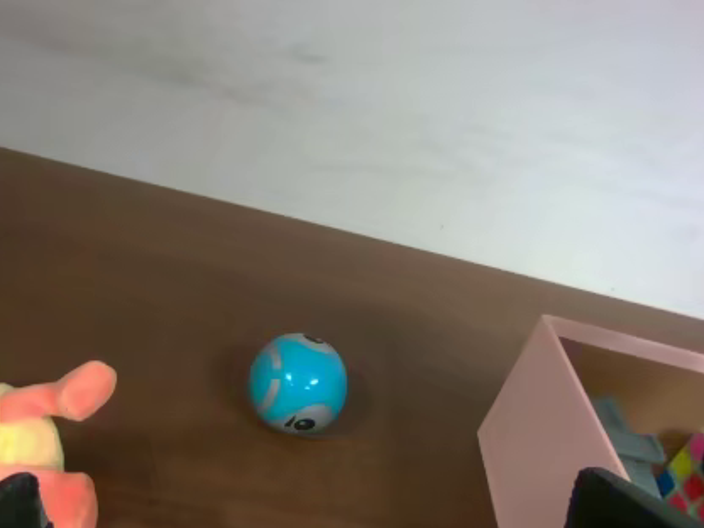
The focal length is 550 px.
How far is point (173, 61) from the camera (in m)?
0.544
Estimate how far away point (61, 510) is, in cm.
20.0
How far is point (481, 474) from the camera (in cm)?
35.1
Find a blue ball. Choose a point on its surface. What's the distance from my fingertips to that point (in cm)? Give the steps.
Where the fingertips would meet: pixel (308, 500), depth ≈ 9.5 cm
Blue ball: pixel (298, 369), depth ≈ 31.2 cm
Forward = object depth - fingertip depth = 31.2 - 9.5 = 21.7 cm
Right of the fingertips ≈ -0.8 cm
Down from the fingertips ≈ 0.2 cm
Straight-line distance = √(forward² + right² + down²) = √(21.7² + (-0.8)² + 0.2²) = 21.7 cm
